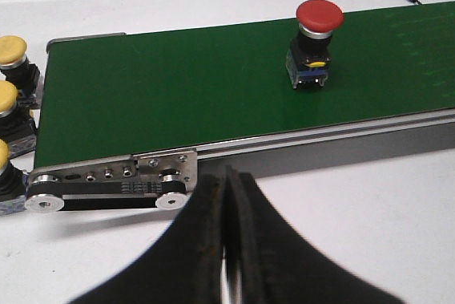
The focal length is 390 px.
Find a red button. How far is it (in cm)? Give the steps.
Location: (320, 15)
Endpoints: (296, 16), (343, 16)
Apparent span = 343 - 296 = 47 px
Physical span ≈ 3.6 cm
Distance from the camera = focal length * physical span / apparent span = 390 * 3.6 / 47 = 29.9 cm
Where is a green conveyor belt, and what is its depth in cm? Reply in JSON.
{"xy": [141, 93], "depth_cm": 36.1}
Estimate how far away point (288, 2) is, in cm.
57.0
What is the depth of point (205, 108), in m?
0.35
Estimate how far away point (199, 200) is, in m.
0.10
